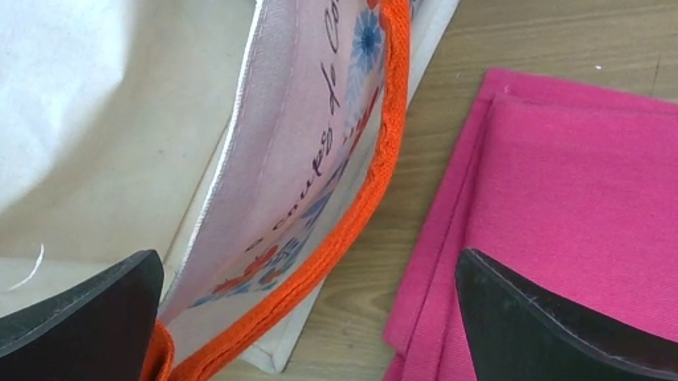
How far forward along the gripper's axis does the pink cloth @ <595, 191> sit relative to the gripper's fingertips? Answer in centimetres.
About 11.1 centimetres.

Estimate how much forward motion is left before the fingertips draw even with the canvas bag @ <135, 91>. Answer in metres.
About 0.161 metres.

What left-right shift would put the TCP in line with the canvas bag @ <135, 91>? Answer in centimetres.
Left by 10.4 centimetres.

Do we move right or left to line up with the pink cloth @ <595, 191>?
Right.

